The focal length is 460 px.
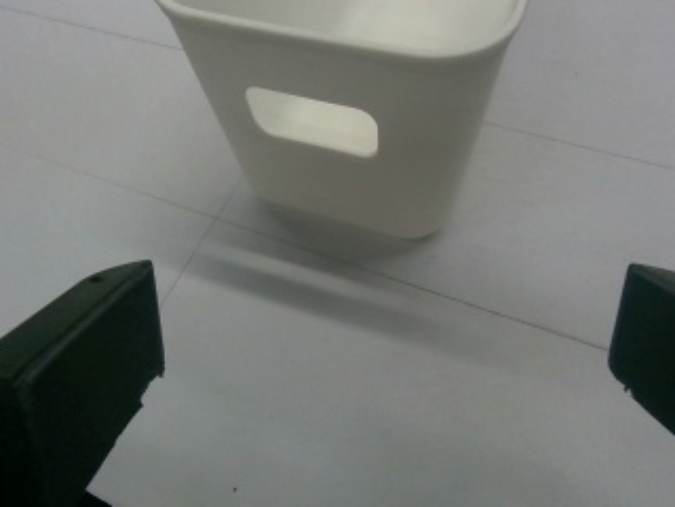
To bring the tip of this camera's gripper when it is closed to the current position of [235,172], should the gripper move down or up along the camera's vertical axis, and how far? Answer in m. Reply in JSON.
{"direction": "up", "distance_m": 0.044}

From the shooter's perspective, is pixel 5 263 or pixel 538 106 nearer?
pixel 5 263

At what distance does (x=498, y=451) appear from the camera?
15.1cm

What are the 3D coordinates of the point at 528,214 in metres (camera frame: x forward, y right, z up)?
(0.193, 0.081, 0.017)

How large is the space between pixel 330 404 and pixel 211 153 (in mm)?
130

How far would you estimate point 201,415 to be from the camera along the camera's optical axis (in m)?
0.162

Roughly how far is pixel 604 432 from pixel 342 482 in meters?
0.089

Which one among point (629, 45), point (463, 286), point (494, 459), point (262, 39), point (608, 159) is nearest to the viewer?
point (262, 39)

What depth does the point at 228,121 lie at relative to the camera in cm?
15.2

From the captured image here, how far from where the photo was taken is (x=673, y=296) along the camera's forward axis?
0.251 ft

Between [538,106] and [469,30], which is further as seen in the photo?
[469,30]

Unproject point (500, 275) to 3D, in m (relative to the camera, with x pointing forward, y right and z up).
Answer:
(0.180, 0.065, -0.009)

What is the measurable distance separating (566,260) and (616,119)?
8.5 centimetres

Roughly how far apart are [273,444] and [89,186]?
14.7 centimetres

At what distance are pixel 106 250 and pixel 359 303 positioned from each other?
4.39 inches

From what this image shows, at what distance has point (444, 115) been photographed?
0.117 metres

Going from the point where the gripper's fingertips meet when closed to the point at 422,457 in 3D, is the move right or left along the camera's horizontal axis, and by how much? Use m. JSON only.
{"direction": "right", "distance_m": 0.019}

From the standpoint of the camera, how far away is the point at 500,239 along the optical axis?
0.188 meters

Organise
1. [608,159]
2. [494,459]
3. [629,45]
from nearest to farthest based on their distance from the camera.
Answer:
[494,459] → [608,159] → [629,45]

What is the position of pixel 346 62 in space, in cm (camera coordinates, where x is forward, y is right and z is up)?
(10.8, 0.2, 4.5)

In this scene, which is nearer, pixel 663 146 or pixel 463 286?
pixel 463 286

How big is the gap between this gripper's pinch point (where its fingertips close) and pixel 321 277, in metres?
0.074

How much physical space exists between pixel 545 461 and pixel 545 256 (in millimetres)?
77

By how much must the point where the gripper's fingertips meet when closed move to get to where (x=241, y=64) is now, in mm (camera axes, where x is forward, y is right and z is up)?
(11, -35, 57)

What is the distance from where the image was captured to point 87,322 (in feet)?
0.222

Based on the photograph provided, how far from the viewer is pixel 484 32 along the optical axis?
0.809ft

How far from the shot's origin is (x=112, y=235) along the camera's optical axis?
0.659 ft
